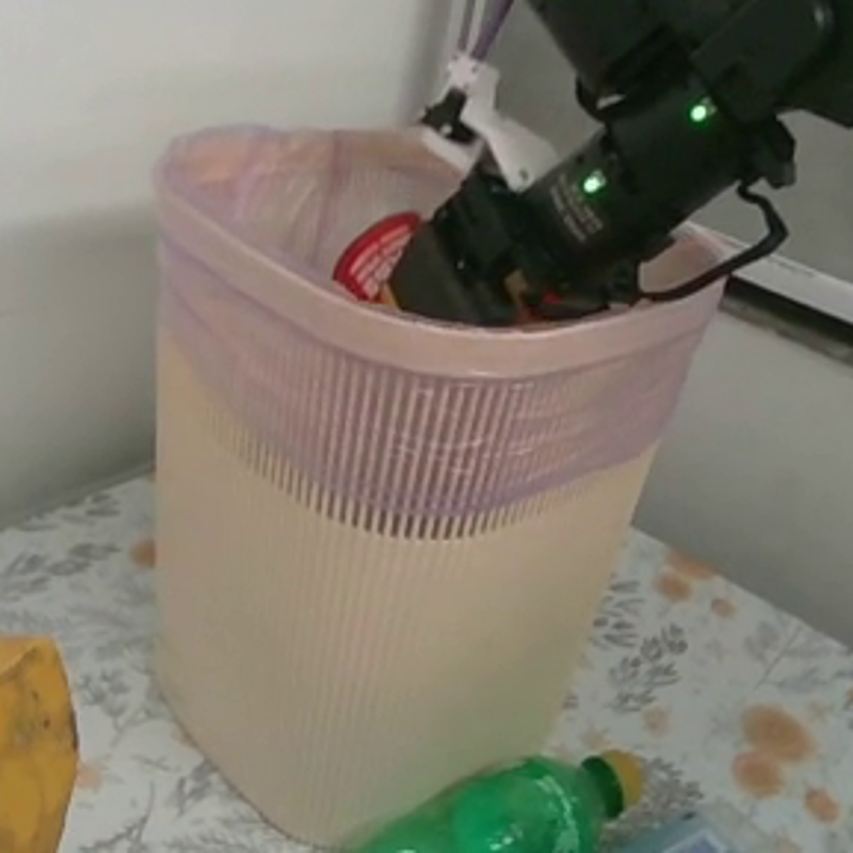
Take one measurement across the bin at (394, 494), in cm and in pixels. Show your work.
Physical size: about 24.5 cm
Edges: (157, 408), (605, 583)
Size in pixels = sqrt((605 - 157)^2 + (583 - 408)^2) = 481 px
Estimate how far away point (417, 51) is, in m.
1.01
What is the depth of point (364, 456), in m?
0.48
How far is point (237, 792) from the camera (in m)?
0.59
